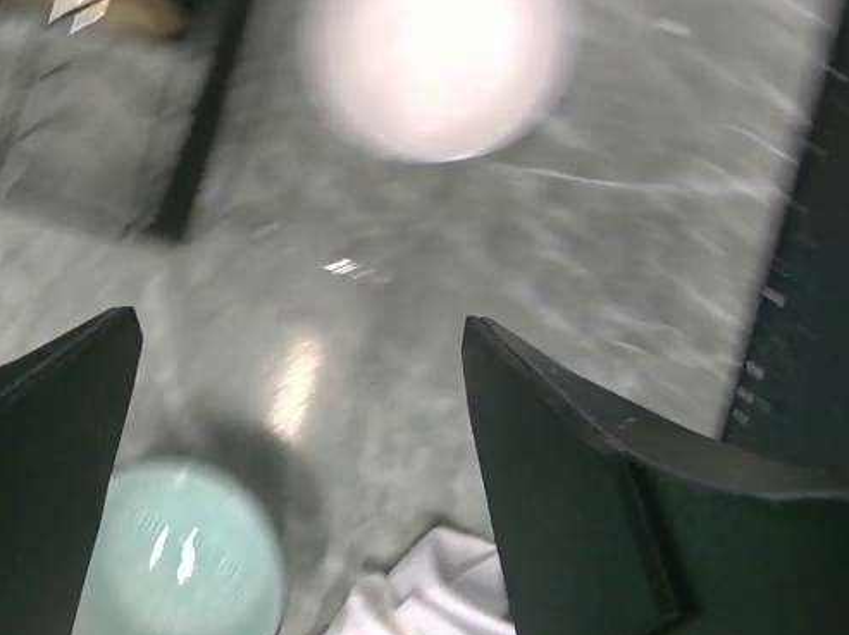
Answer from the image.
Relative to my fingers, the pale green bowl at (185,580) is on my left.
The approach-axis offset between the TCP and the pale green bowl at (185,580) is 0.5 cm.
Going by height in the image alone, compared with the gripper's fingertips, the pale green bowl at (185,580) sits lower.
